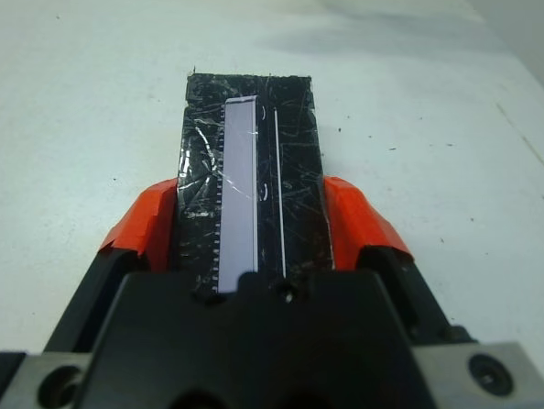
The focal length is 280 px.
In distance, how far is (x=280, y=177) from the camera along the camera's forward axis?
11.5cm

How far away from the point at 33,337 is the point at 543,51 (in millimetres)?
386

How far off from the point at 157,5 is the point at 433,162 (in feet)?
0.80

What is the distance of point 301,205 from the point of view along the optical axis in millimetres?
110

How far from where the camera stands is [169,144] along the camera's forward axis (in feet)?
0.49

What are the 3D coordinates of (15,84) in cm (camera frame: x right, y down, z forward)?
(-16.6, -7.8, 16.5)

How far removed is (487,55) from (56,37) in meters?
0.33

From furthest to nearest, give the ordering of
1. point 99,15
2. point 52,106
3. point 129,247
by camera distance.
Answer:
point 99,15, point 52,106, point 129,247

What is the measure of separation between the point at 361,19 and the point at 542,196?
18.5cm

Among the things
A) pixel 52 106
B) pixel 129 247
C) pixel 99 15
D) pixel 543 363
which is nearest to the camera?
pixel 129 247

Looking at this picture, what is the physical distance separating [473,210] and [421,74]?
0.11m

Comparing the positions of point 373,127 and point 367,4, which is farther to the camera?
point 367,4

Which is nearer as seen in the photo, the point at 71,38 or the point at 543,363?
the point at 543,363

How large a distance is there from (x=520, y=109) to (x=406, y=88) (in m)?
0.08

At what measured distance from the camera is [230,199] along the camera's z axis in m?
0.11

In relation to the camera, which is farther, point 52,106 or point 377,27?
point 377,27

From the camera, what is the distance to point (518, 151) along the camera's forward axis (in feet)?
0.56

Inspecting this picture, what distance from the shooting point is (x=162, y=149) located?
5.80 inches

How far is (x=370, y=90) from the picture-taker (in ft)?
0.62

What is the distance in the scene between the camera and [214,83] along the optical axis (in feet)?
0.44

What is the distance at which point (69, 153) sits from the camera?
0.14 metres

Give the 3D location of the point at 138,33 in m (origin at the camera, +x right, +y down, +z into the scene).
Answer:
(-0.101, -0.129, 0.204)

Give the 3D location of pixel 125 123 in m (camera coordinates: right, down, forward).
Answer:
(-0.085, -0.047, 0.155)
